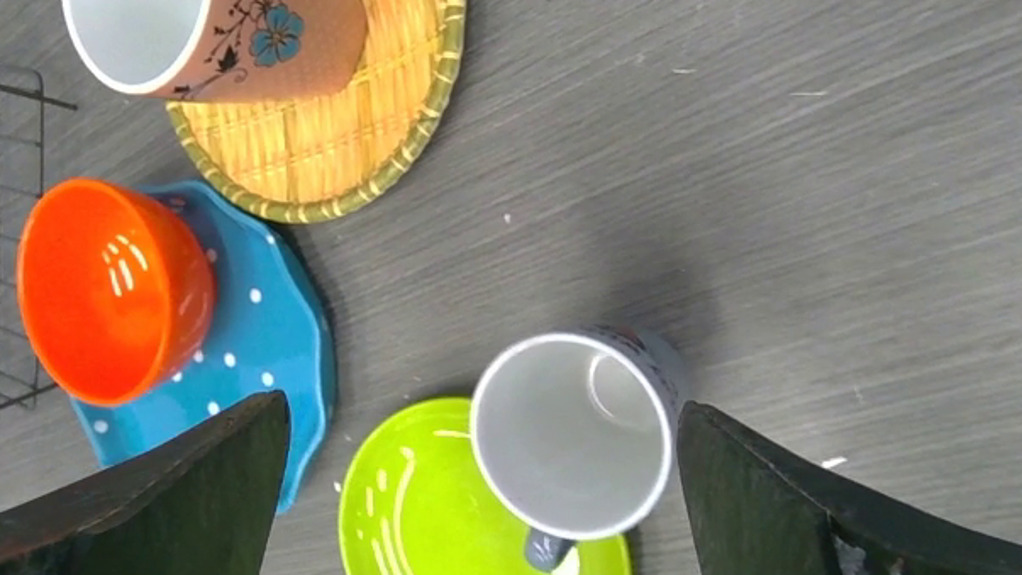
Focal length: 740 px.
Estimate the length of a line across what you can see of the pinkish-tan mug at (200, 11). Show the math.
Physical span ≈ 11.7 cm
Opposite edges: (65, 11), (363, 11)
Span in the image = 363 - 65 = 298 px
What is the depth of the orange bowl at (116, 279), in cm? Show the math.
Physical span ≈ 11.1 cm
Opposite edges: (46, 192), (168, 375)
Span in the image = √((168 - 46)² + (375 - 192)²) = 220 px
Depth = focal length · physical span / span in the image = 740 · 11.1 / 220 = 37.3 cm
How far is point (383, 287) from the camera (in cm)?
36.4
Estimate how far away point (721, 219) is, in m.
0.291
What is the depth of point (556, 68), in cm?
31.1
